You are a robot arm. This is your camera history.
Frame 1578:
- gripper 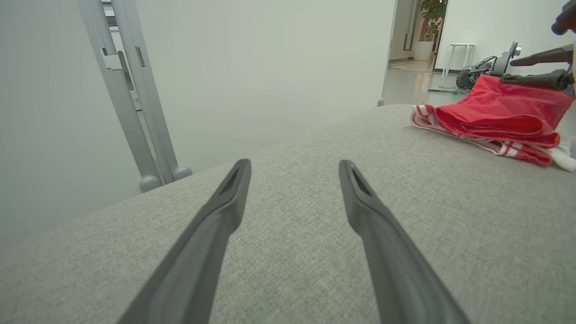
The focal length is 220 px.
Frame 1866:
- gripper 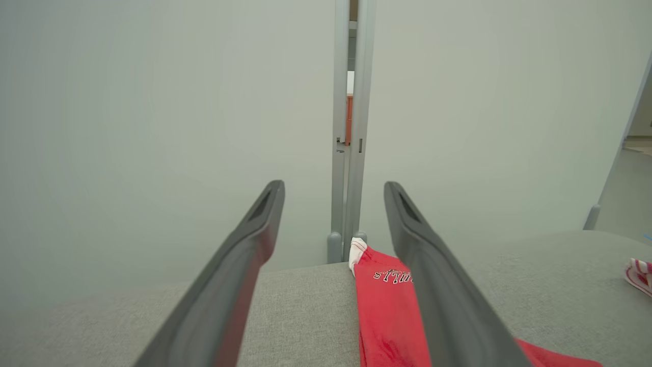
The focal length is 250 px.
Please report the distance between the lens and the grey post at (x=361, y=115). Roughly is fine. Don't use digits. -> Five hundred ninety millimetres
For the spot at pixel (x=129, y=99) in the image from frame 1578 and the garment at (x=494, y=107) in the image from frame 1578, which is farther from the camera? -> The spot at pixel (x=129, y=99) in the image from frame 1578
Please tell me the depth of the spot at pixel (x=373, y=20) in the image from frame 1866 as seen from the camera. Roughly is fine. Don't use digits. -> Five hundred twenty-six millimetres
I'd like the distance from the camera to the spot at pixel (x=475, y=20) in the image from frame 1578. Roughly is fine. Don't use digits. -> Two thousand seven hundred fifty-six millimetres
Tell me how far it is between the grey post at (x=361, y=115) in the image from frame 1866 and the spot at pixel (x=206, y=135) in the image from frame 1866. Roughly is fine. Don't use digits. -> Three hundred fifty-five millimetres
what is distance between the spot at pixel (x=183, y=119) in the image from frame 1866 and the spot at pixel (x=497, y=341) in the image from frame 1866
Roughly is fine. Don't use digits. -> Six hundred one millimetres
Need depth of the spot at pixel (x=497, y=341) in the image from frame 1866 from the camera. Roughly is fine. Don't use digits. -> Fifty millimetres
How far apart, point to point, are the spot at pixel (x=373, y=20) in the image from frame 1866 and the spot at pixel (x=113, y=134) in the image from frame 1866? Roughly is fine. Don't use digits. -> Five hundred ninety-six millimetres
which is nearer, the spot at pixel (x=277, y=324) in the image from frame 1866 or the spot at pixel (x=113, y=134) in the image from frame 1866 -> The spot at pixel (x=277, y=324) in the image from frame 1866
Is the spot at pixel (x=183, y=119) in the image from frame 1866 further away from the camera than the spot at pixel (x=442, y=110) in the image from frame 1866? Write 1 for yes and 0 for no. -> 0
